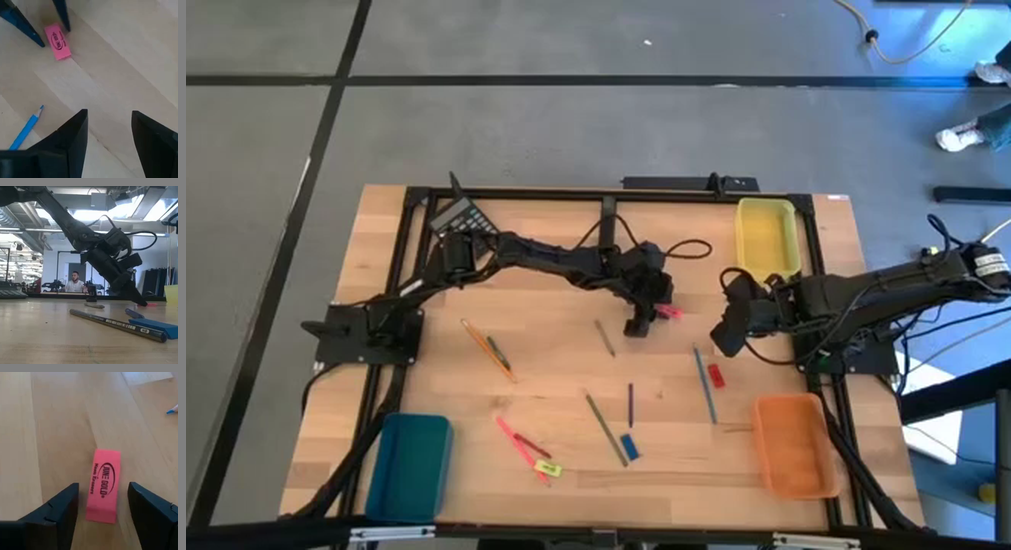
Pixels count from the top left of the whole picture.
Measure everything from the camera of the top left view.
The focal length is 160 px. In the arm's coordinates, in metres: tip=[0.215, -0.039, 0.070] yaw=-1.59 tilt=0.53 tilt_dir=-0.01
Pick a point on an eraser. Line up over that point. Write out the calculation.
Eraser: pixel (57, 42)
Where the gripper would land: (105, 115)
Error right in the picture ≈ -0.059 m
Error up in the picture ≈ 0.089 m
Picture right, in the arm's axes = (cos(yaw), sin(yaw)) = (cos(-1.59), sin(-1.59)) = (-0.019, -1.000)
Picture up, in the arm's axes = (-sin(yaw), cos(yaw)) = (1.000, -0.019)
Move = error right · picture right + error up · picture up = -0.059 · (-0.019, -1.000) + 0.089 · (1.000, -0.019) = (0.090, 0.057) m
Goal = tip + move = (0.215, -0.039) + (0.090, 0.057) = (0.305, 0.018) m
Distance to move = √(0.090² + 0.057²) = 0.107 m
Lined up already (within 0.02 m)? 0.107 ≥ 0.02, so no
